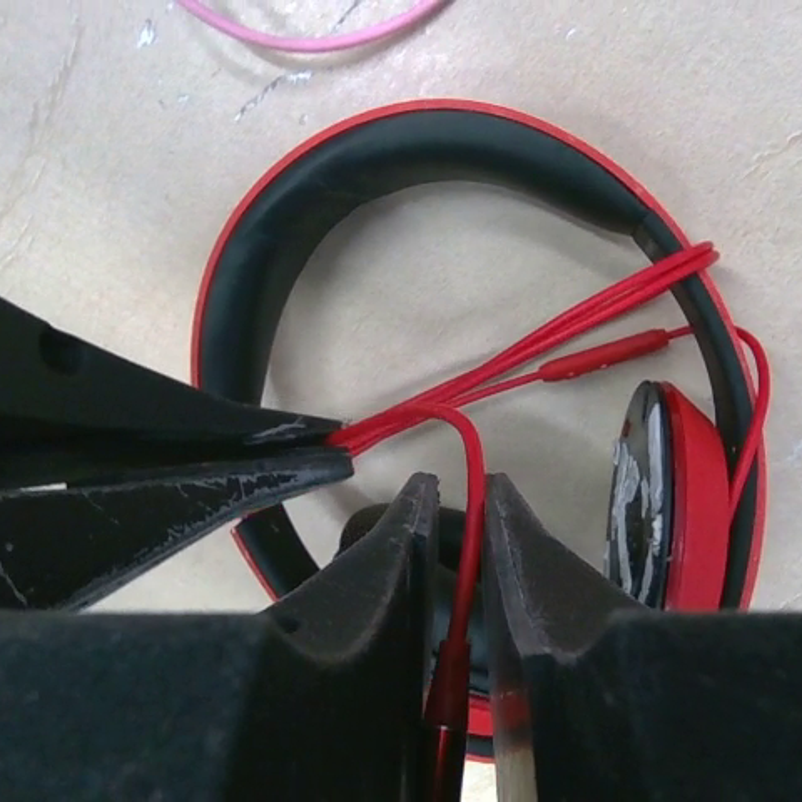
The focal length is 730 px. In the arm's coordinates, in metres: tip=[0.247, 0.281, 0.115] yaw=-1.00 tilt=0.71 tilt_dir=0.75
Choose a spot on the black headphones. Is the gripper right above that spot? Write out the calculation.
Black headphones: at (415, 142)
Spot straight below the gripper: (507, 395)
Offset right in the image ≈ -0.021 m
Offset up in the image ≈ 0.078 m
Image right, in the arm's axes = (cos(yaw), sin(yaw)) = (cos(-1.00), sin(-1.00)) = (0.540, -0.841)
Image up, in the arm's axes = (-sin(yaw), cos(yaw)) = (0.841, 0.540)
Move = offset right × image right + offset up × image up = -0.021 × (0.540, -0.841) + 0.078 × (0.841, 0.540) = (0.054, 0.060) m
Goal = tip + move = (0.247, 0.281) + (0.054, 0.060) = (0.301, 0.341) m
Distance to move = √(0.054² + 0.060²) = 0.081 m
Lined up (within 0.02 m)? 0.081 ≥ 0.02, so no
